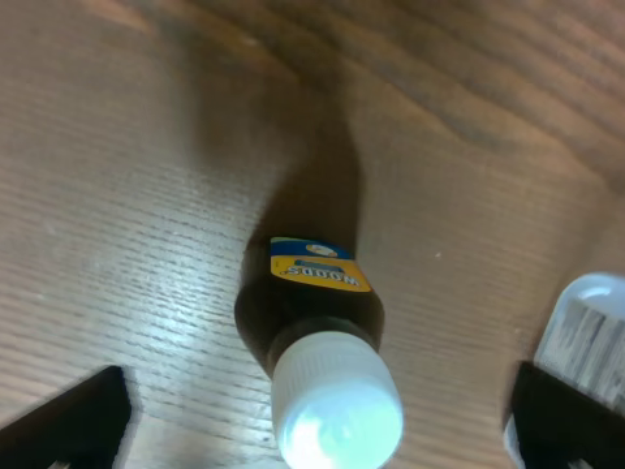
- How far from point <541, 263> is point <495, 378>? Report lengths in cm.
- 6.8 centimeters
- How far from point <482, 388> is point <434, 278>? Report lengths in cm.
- 7.4 centimeters
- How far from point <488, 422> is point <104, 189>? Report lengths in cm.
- 23.4 centimeters
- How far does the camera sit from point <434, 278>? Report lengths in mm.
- 211 millimeters
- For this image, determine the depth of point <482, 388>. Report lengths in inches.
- 9.1 inches
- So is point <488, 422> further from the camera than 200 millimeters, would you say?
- yes
